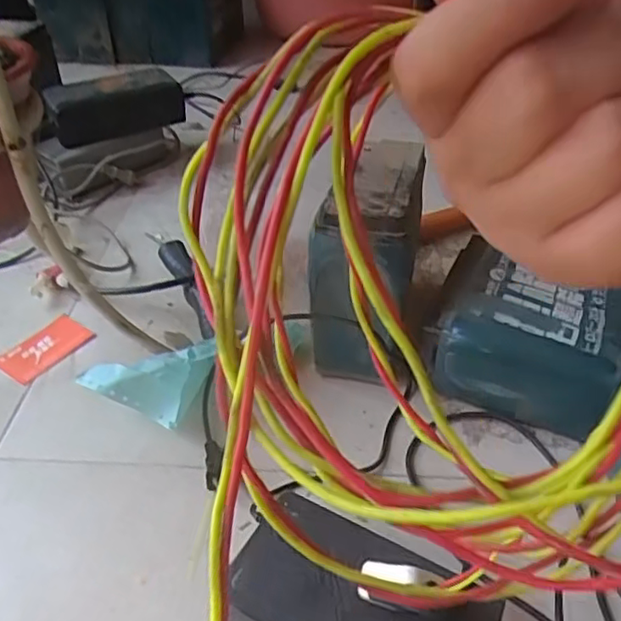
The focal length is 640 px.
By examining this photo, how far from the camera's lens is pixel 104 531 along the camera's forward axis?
49.0cm

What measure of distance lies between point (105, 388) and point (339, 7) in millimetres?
912

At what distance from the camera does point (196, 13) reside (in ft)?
3.740

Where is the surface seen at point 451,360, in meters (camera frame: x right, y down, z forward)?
(0.122, 0.043, 0.549)

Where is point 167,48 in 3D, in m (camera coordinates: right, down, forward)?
(-0.263, -0.481, 1.172)

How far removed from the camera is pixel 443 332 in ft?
1.781

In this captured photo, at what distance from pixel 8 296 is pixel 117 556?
0.364 meters

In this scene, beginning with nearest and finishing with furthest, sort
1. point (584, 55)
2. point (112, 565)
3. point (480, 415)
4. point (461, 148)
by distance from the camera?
point (584, 55) → point (461, 148) → point (112, 565) → point (480, 415)

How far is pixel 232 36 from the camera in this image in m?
1.242

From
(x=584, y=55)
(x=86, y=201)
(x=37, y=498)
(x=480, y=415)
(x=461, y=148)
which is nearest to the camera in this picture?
(x=584, y=55)

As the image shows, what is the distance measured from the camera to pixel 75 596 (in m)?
0.455

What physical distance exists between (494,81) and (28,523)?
0.497 meters

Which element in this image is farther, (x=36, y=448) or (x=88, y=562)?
(x=36, y=448)

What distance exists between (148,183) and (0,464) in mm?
458

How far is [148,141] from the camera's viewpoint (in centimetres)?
89.2

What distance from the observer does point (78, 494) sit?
1.698ft

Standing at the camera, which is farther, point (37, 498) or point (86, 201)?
point (86, 201)

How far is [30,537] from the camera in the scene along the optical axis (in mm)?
492

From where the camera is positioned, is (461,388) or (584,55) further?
(461,388)

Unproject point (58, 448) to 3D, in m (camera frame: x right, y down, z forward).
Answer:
(-0.219, 0.120, 0.555)

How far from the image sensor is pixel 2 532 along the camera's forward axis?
0.496 metres

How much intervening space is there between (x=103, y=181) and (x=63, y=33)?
0.487 m

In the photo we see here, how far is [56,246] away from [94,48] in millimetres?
804
